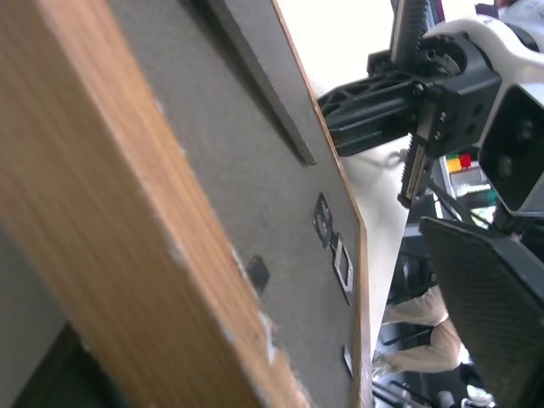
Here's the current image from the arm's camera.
Prompt: So how far away from us is pixel (63, 36) in this picture? I need it in centimetres. Answer in JSON.
Response: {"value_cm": 4.1}

Prompt: what's the real distance pixel (431, 64) to pixel (415, 143)
I need it in centimetres. Answer in JSON.
Response: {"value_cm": 4.3}

Prompt: Which has the lower depth value, pixel (335, 240) or pixel (415, 143)? Answer in JSON.
Response: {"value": "pixel (335, 240)"}

Prompt: Please determine how far apart pixel (502, 47) and pixel (155, 193) are. I need it in centimetres. Answer in JSON.
Response: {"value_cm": 16.9}

Prompt: Which sits in front relative to the camera, pixel (431, 64) or pixel (155, 193)? Answer in JSON.
Response: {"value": "pixel (155, 193)"}

Prompt: Depth estimate for pixel (502, 47), please. I need it in centimetres. Answer in JSON.
Response: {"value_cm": 14.5}

Prompt: For the log: distance between pixel (63, 36) and pixel (335, 240)? I need it in centimetres. Answer in JSON.
Response: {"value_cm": 10.6}

Prompt: What's the depth of pixel (98, 176) in this frame? I need it in centimetres. Answer in JSON.
Response: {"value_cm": 4.2}

